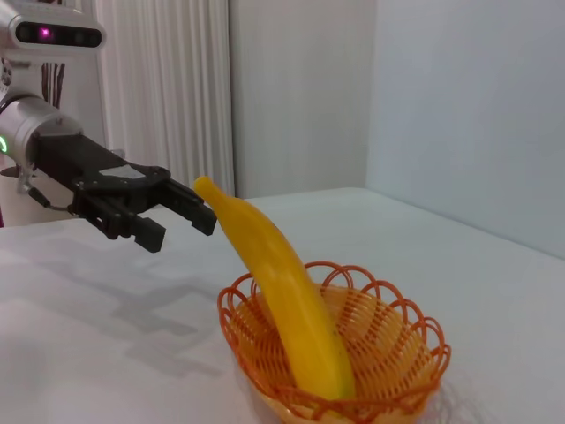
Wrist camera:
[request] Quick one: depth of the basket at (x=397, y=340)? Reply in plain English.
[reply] Seen from the camera, the basket at (x=397, y=340) lies at a depth of 37.7 cm.
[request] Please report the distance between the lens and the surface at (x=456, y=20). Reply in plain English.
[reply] The z-distance from the camera to the surface at (x=456, y=20) is 71.0 cm.
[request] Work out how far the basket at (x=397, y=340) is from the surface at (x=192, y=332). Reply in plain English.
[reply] The vector from the basket at (x=397, y=340) to the surface at (x=192, y=332) has a length of 16.3 cm.
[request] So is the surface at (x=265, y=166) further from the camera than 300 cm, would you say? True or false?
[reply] false
